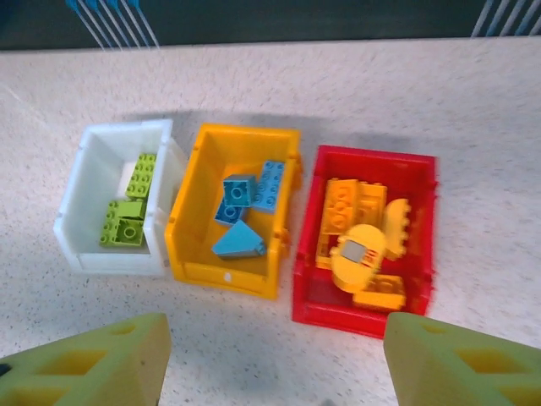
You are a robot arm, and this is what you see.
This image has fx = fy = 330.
1. Depth to the spot at 244,375, please. [meters] Reply in plain English.
The depth of the spot at 244,375 is 0.348 meters.
2. What depth would a depth sensor at the camera report for the white bin at 84,203? [meters] Reply in plain English.
The z-distance from the camera to the white bin at 84,203 is 0.407 meters.
3. I want to know how far the red bin at 338,309 is from the orange-yellow bin at 224,275. [meters] Reply in plain English.
The red bin at 338,309 and the orange-yellow bin at 224,275 sit about 0.122 meters from each other.
